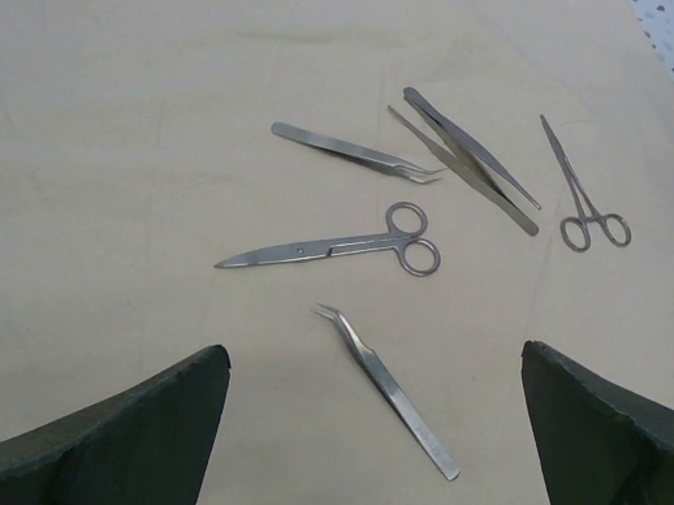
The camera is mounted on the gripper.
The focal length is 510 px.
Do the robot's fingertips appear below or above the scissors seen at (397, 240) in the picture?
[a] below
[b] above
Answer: a
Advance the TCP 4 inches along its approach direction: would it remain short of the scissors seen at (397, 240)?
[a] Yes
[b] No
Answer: a
